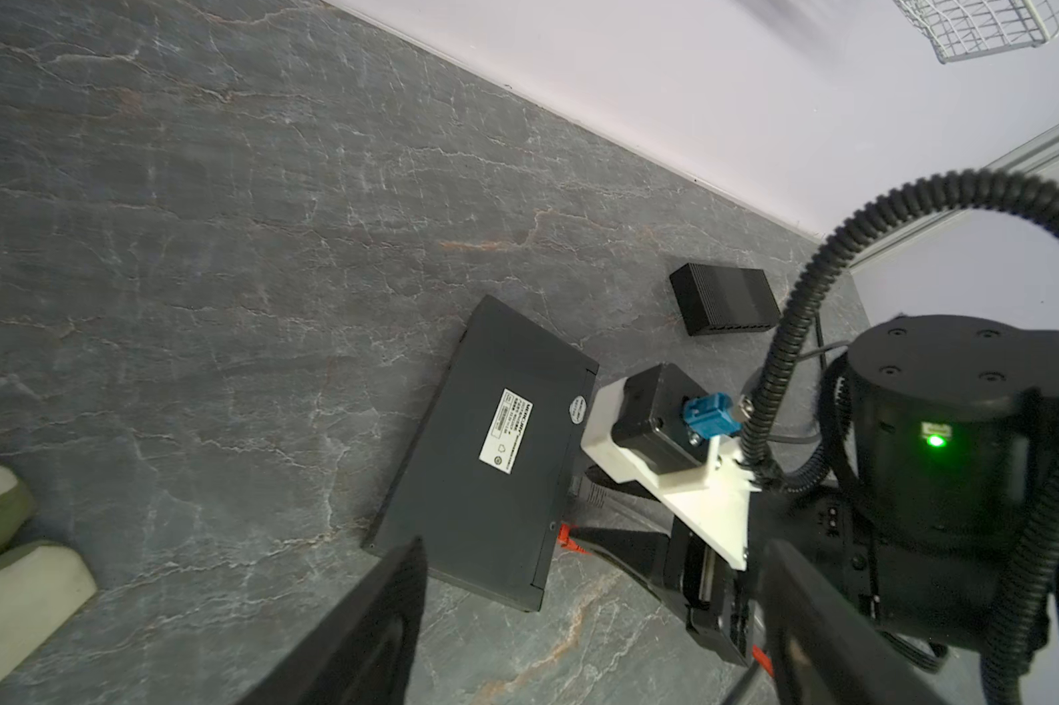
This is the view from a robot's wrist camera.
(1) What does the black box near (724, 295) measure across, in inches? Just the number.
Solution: 2.9
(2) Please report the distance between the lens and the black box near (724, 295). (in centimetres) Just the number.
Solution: 47.7
